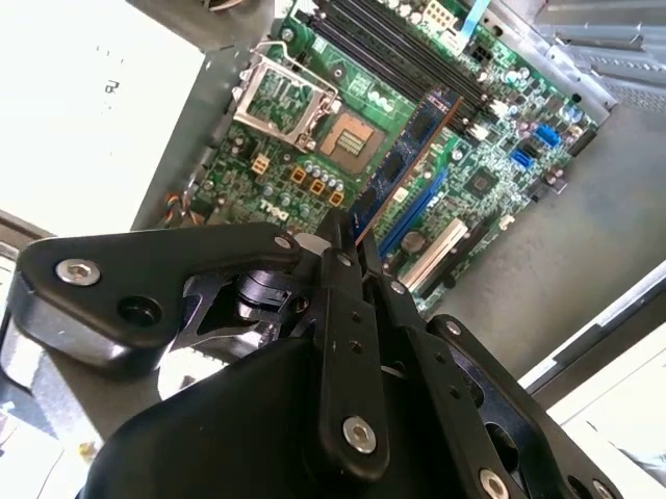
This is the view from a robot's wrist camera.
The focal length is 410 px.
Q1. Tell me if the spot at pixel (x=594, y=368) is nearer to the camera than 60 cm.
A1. yes

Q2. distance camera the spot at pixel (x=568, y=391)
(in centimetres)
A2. That's 23.7 cm.

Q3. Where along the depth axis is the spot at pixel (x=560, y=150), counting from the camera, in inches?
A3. 13.0 in.

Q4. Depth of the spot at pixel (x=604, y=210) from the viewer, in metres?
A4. It's roughly 0.286 m from the lens.

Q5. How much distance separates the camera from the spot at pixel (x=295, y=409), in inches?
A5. It's about 2.8 in away.

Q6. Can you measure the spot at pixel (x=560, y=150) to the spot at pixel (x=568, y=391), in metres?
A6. About 0.193 m apart.

